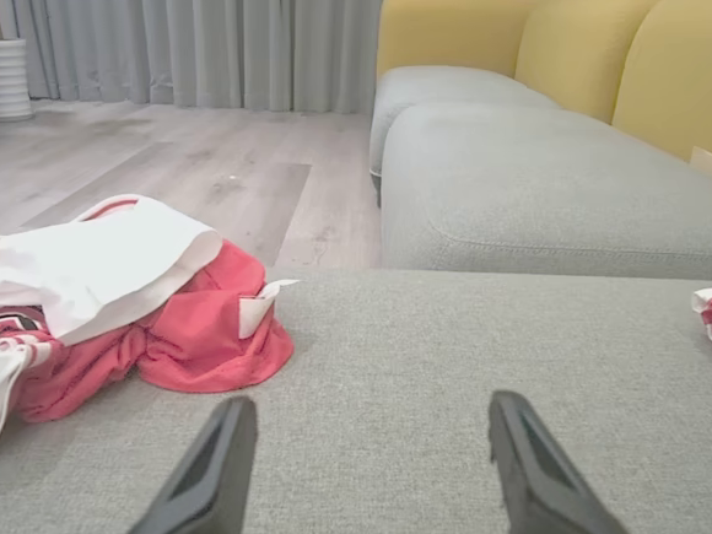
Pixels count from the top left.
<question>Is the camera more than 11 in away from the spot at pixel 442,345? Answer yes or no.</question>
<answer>Yes.</answer>
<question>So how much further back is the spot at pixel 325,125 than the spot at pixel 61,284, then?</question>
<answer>About 122.9 in.</answer>
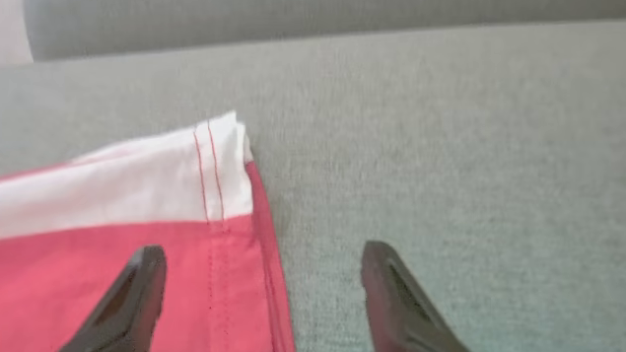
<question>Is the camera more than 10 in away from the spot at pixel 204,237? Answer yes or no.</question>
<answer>No.</answer>
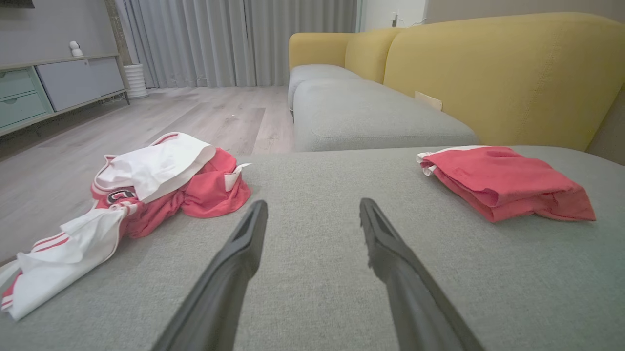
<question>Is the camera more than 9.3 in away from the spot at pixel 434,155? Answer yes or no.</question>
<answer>Yes.</answer>
